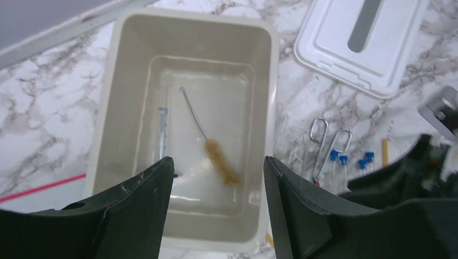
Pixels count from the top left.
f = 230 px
If the gripper's lateral error is its position minus the white lid's, with rightward positive in the camera view, is that error negative or positive? negative
Sliding the camera sideways to get the white lid out of the shot quickest, which way should it move, left or right? left
